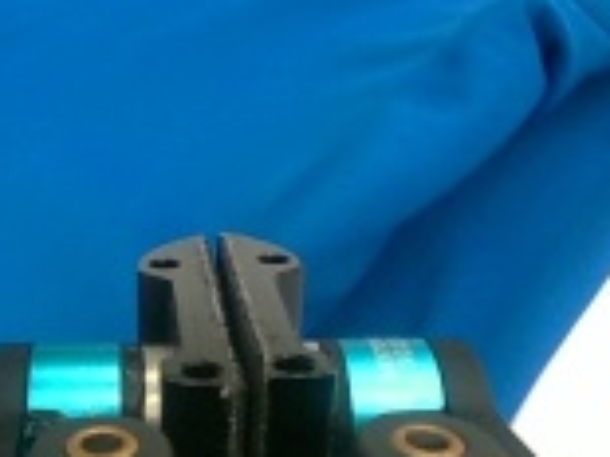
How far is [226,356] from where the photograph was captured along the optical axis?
0.086 metres

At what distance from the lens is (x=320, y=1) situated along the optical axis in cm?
23.0

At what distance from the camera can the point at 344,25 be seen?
8.86 inches

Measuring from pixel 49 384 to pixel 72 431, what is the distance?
0.056 feet

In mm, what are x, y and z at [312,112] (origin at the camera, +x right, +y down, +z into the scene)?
(1, -26, 206)

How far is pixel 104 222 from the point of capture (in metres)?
0.194

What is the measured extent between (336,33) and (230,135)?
40mm

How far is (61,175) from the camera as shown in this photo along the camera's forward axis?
0.673 ft

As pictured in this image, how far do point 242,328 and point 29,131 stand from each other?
0.141 meters

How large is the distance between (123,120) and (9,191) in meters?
0.034

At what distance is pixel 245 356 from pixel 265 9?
0.511 feet

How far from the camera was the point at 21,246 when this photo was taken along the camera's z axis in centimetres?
19.3

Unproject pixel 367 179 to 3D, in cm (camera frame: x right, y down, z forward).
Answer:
(1.2, -1.0, 18.0)

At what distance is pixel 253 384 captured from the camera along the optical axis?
0.085 metres

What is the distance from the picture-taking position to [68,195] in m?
0.200

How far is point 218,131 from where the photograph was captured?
20.7 centimetres

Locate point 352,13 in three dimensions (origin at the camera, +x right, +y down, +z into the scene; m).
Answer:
(0.010, -0.053, 0.227)
